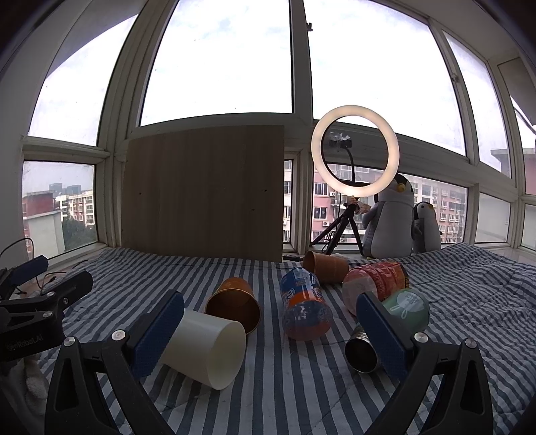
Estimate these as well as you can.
* **true distance the blue-orange cup at (303, 309) to the green cup at (406, 307):** 125 mm
* **further back: the steel cup at (362, 350) or the wooden board:** the wooden board
* **the white cup at (204, 348) depth:** 144 mm
* **depth of the blue-and-white striped quilt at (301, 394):** 152 mm
* **the orange cup at (234, 302) camera distance:** 271 mm
